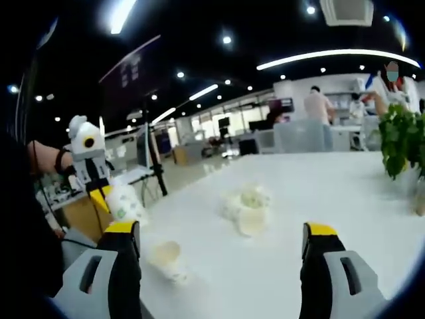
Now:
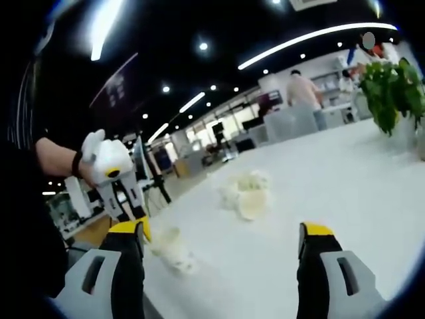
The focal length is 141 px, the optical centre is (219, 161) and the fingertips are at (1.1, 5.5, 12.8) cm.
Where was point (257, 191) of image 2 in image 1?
[259, 208]
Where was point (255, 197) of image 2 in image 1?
[257, 214]
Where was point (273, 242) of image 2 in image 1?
[268, 263]
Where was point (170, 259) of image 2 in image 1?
[167, 270]
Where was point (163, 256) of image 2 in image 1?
[159, 267]
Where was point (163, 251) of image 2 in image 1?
[160, 263]
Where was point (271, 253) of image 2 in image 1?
[265, 274]
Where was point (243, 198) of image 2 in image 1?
[244, 213]
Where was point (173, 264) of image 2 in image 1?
[170, 275]
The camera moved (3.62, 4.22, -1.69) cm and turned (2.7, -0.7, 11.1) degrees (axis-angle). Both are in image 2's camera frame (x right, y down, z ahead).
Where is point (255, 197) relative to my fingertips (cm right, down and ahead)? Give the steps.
In image 1: (257, 214)
Lens distortion: too large to triangulate
Depth by eye ≈ 35.3 cm
Right of the camera ≈ 9.5 cm
Down from the camera ≈ 9.2 cm
Offset = (right, down, depth) - fingertips = (9.5, 9.2, 35.3) - (1.1, 5.5, 12.8) = (8.4, 3.7, 22.5) cm
Between the fingers? no
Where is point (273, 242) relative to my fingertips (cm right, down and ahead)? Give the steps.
In image 1: (268, 263)
Lens distortion: too large to triangulate
Depth by eye ≈ 22.3 cm
Right of the camera ≈ 10.3 cm
Down from the camera ≈ 15.3 cm
Offset = (right, down, depth) - fingertips = (10.3, 15.3, 22.3) - (1.1, 5.5, 12.8) = (9.2, 9.8, 9.5) cm
Between the fingers? no
